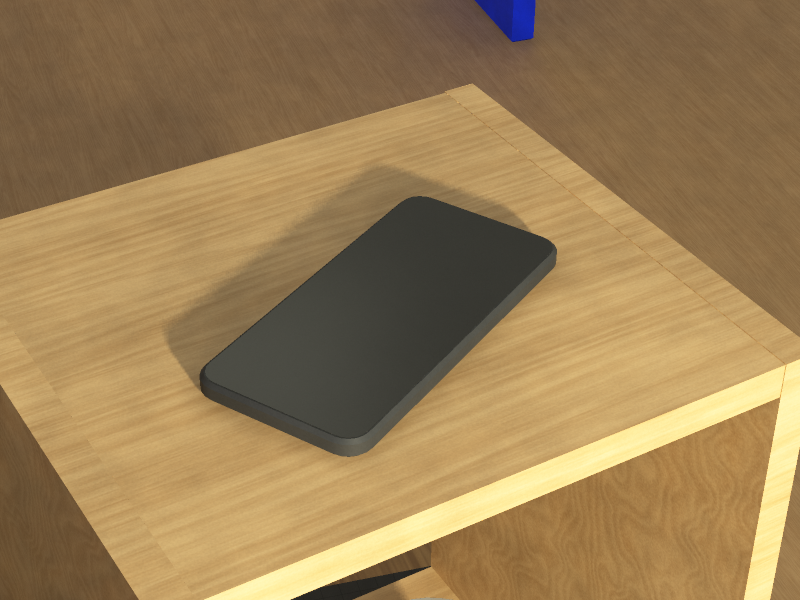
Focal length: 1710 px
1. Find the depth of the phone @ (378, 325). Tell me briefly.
Somewhere near 62.8 cm.
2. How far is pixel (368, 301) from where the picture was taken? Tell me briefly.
64.0 cm or so.
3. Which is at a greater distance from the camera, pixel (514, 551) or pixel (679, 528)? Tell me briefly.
Pixel (514, 551), I'd say.
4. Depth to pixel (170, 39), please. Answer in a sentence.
Its depth is about 299.3 cm.
